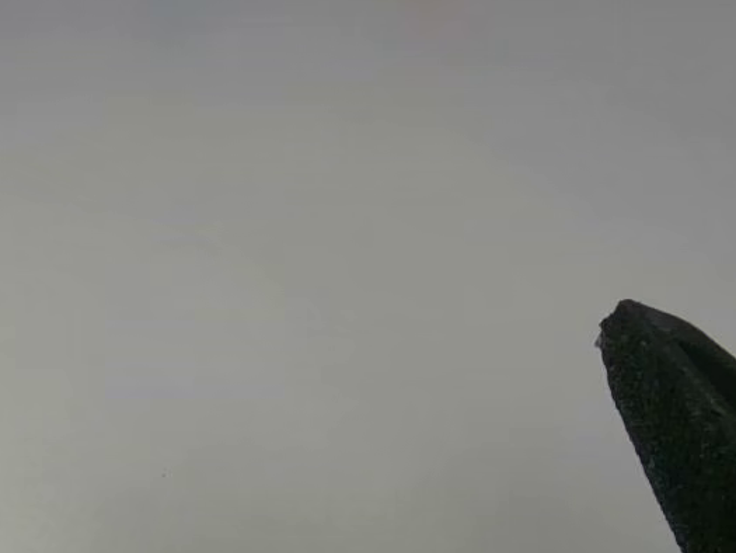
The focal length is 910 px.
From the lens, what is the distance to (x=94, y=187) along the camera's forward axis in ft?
1.141

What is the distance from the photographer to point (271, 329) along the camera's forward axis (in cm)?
30.0

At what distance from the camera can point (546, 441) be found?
0.280 m

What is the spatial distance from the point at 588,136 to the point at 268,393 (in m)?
0.205

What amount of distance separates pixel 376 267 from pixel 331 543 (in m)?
0.117

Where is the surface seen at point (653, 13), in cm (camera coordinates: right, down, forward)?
(14.2, -13.4, 51.6)

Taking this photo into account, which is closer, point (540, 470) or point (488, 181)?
point (540, 470)

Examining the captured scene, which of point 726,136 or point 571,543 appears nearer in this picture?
point 571,543

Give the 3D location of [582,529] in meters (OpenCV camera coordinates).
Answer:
(0.057, 0.069, 0.257)

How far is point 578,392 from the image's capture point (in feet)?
0.974

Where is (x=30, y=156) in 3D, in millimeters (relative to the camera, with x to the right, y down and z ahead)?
(-138, -50, 358)

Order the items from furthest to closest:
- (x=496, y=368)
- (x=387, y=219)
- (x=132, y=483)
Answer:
1. (x=387, y=219)
2. (x=496, y=368)
3. (x=132, y=483)

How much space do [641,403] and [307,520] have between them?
0.477 feet

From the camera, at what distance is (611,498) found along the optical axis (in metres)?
0.267

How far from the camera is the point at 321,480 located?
0.256 meters

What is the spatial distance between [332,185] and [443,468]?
13.9cm

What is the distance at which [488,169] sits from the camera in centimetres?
38.7

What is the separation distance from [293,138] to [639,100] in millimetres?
161

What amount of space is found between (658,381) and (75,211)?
10.43 inches

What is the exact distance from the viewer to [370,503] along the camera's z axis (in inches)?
9.96

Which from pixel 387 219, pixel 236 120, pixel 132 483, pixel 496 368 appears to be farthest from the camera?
pixel 236 120

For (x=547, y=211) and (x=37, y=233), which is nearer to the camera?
(x=37, y=233)

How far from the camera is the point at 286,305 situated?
310 millimetres
